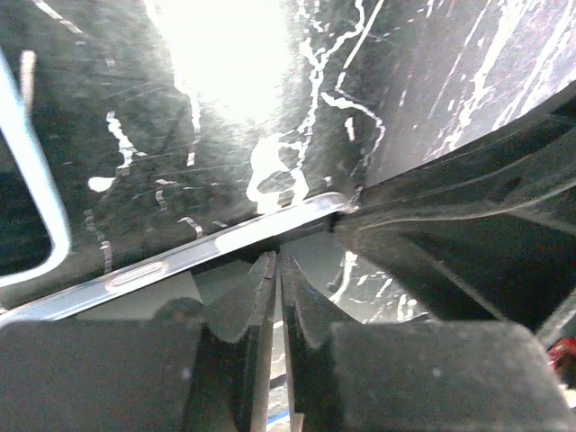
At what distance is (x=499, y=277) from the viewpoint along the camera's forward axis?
106 millimetres

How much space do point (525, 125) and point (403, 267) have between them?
0.062 meters

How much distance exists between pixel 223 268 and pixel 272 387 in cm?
17.6

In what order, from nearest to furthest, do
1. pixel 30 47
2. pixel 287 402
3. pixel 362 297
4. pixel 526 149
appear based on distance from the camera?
1. pixel 30 47
2. pixel 526 149
3. pixel 362 297
4. pixel 287 402

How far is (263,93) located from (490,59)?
4.05 inches

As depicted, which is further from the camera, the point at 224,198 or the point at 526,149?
the point at 224,198

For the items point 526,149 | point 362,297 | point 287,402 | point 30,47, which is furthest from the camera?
point 287,402

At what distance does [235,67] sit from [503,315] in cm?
10.7

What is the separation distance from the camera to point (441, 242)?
116 millimetres

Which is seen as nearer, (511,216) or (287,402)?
(511,216)

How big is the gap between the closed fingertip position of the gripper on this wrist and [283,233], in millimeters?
14

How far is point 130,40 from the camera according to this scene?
0.088 meters

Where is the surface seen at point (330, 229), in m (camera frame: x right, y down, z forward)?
(0.024, 0.005, 0.172)

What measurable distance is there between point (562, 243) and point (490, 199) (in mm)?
22

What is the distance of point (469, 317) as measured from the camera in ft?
0.406

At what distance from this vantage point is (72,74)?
0.087m

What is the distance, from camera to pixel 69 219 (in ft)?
0.367

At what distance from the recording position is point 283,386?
292mm

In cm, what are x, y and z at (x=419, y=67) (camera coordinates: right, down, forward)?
(5.3, -5.7, 13.3)

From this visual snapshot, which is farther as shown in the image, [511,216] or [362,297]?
[362,297]

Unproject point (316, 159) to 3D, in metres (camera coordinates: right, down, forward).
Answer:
(0.014, -0.024, 0.140)

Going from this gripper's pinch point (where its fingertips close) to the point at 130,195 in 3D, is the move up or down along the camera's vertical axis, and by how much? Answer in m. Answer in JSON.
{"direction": "up", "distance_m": 0.026}

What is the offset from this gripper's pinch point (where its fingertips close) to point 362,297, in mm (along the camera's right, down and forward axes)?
(56, 35, 88)

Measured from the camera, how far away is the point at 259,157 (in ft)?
0.420

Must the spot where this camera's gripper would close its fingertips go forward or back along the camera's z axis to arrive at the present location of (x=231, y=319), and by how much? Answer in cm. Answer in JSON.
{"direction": "back", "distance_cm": 6.8}

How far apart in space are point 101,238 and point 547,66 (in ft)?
0.683

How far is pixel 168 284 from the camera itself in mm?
138
